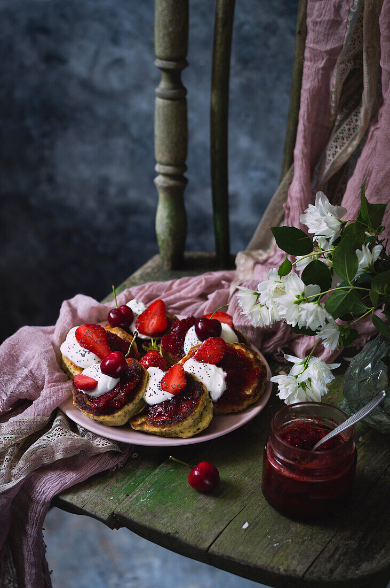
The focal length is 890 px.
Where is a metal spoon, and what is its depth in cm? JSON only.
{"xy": [353, 418], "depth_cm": 75.1}
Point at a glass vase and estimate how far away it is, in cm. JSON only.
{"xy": [371, 382], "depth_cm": 83.5}
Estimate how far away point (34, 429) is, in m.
0.856
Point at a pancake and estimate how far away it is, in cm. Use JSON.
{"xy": [238, 377], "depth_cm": 88.4}
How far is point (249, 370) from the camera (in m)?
0.893
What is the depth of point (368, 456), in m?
0.837
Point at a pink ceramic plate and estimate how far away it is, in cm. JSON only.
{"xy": [154, 440], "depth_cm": 82.7}
